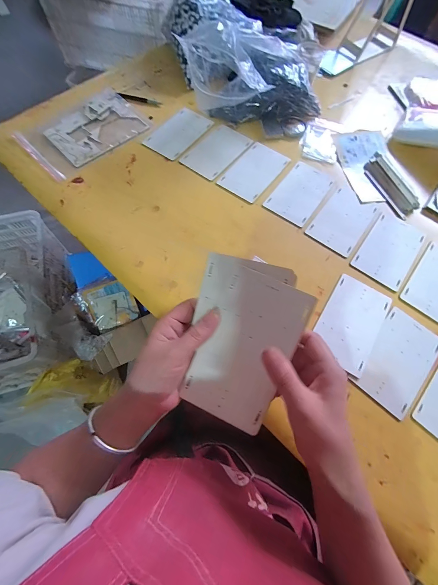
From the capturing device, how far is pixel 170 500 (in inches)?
9.55

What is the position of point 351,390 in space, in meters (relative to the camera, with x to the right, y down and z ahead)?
(0.216, 0.159, 0.427)

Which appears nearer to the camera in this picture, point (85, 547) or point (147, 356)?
point (85, 547)

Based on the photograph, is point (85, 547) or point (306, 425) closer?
point (85, 547)

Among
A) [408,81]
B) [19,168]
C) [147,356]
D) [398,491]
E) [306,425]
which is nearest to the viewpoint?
[306,425]

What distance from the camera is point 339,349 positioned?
45.0 centimetres

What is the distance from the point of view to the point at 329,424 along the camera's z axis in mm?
241

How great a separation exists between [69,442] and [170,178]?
0.527 meters

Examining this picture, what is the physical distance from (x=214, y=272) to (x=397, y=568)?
0.327 m

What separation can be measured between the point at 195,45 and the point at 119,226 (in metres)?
0.419

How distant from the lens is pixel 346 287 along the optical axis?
1.637 ft

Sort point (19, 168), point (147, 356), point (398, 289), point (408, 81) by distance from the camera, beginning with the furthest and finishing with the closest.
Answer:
point (408, 81) > point (19, 168) > point (398, 289) > point (147, 356)

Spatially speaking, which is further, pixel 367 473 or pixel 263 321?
pixel 367 473

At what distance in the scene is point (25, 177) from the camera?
593mm

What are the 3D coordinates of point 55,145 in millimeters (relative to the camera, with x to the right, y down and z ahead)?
(-390, -350, 625)

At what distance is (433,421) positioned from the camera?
414mm

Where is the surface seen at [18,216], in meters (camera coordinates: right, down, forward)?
(-0.884, -0.334, 1.154)

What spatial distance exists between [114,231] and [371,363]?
21.07 inches

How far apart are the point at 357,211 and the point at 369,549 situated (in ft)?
1.836

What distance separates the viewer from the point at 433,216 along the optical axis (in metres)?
0.580

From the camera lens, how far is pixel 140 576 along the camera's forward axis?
18.4cm

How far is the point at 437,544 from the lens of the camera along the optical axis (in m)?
0.358

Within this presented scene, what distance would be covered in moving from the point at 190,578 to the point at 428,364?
0.464 metres
